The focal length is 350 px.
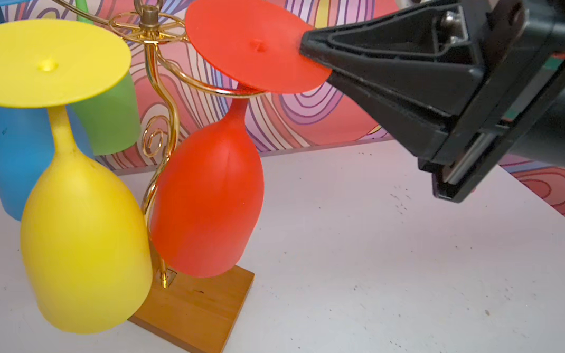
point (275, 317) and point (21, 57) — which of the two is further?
point (275, 317)

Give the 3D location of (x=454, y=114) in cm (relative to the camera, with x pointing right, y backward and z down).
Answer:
(7.1, -16.5, -2.5)

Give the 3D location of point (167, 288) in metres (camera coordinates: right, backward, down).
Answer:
(-0.147, -0.430, 0.133)

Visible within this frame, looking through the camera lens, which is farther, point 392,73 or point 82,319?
point 82,319

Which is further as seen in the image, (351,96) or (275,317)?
(275,317)

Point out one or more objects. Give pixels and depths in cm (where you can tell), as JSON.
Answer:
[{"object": "rack", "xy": [148, 21], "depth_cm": 24.3}, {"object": "blue glass", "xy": [12, 163]}, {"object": "red glass", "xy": [207, 201]}, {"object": "green glass", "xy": [105, 119]}, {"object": "yellow glass", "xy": [86, 255]}]

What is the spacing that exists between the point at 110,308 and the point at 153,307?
20.1 cm

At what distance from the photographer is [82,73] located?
15.0 centimetres

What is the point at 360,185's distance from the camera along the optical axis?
27.50 inches

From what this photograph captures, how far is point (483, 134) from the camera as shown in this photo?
17.7 cm

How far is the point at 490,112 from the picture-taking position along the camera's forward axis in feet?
0.53

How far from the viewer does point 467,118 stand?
0.542 ft

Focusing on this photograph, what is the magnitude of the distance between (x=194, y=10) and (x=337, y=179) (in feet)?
1.82

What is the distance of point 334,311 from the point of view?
48.6 centimetres

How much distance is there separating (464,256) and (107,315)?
56.2 centimetres

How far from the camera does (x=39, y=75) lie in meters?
0.14

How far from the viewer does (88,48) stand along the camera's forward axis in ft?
0.54

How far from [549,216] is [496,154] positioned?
68.4 centimetres
